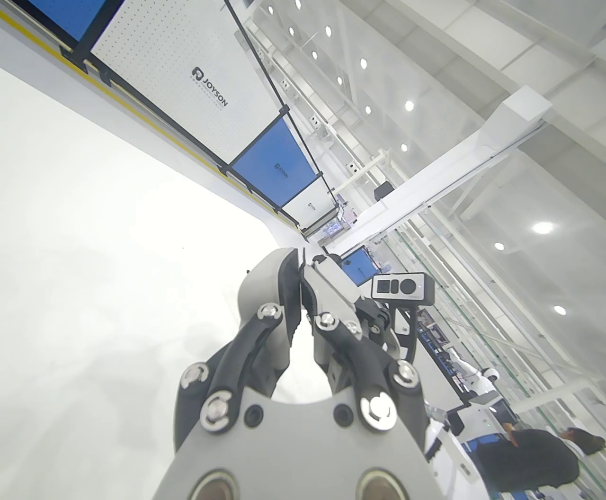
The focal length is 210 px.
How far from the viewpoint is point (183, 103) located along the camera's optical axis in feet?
6.54

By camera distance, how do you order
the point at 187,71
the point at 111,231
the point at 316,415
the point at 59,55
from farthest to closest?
the point at 187,71, the point at 59,55, the point at 111,231, the point at 316,415

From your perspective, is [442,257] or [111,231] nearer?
[111,231]

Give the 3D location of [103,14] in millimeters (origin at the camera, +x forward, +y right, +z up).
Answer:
(1257, -1146, 1426)

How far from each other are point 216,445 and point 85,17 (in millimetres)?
2255

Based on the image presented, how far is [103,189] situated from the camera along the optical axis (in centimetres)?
28.2

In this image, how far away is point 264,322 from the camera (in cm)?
9.9

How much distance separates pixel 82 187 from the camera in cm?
25.7

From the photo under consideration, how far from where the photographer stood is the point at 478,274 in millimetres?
6204

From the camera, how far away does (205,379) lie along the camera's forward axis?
81 millimetres

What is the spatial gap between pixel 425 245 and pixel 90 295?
7879 mm

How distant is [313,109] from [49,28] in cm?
669.8

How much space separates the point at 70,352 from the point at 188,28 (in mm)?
2269

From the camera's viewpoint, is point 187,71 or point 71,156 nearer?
point 71,156

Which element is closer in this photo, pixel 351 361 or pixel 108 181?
pixel 351 361

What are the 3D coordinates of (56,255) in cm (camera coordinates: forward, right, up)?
(19.5, -22.3, -0.1)

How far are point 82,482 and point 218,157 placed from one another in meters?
3.06

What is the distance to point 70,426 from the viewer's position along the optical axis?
0.15 m

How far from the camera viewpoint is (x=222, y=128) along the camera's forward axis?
7.929 ft

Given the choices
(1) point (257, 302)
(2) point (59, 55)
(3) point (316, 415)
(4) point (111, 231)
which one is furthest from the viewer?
(2) point (59, 55)

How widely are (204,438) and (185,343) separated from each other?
0.757 feet

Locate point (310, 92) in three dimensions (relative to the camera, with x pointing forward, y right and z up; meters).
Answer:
(6.708, 0.460, 5.162)

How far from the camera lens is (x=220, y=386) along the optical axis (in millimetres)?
73
